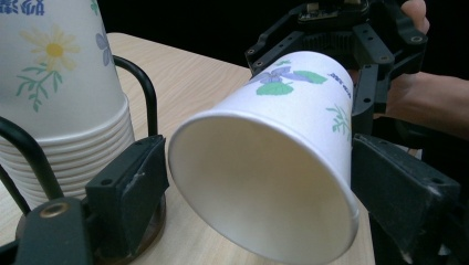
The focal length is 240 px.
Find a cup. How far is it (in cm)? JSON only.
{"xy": [259, 150], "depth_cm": 6.3}
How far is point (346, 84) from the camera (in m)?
0.098
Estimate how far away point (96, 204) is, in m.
0.069
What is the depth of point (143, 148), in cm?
8.9
